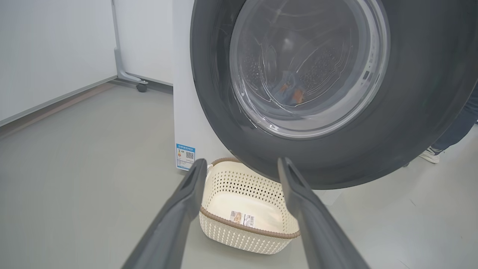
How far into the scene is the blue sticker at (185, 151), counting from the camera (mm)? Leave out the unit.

568

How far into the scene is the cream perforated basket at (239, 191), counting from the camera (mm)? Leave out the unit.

585

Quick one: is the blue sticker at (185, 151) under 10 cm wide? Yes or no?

Yes

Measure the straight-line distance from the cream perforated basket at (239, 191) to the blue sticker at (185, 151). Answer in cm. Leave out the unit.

21.6

